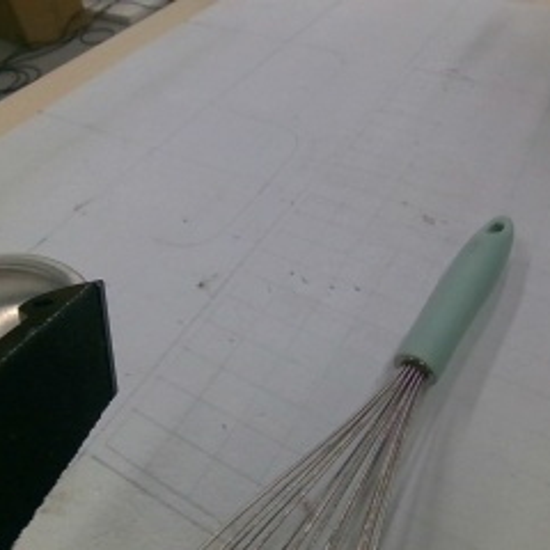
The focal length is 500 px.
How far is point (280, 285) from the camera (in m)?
0.285
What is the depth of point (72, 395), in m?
0.078
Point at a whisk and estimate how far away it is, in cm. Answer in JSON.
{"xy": [321, 507], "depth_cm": 20.4}
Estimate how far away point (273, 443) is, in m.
0.223
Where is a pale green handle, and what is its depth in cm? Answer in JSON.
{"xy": [466, 280], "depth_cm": 25.2}
